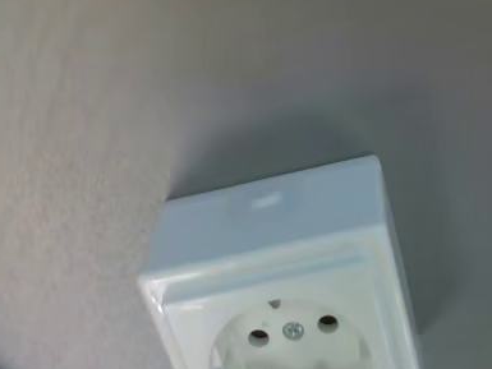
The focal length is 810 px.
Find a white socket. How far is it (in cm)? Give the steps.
Pixel: (272, 280)
Endpoints: (164, 342), (405, 289)
Apparent size = √((405 − 164)² + (342 − 289)²) = 247 px
Physical size ≈ 6.0 cm
Depth = focal length × physical size / apparent size = 810 × 6.0 / 247 = 19.7 cm
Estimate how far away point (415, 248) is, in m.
0.234
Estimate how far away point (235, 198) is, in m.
0.219
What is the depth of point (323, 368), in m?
0.217
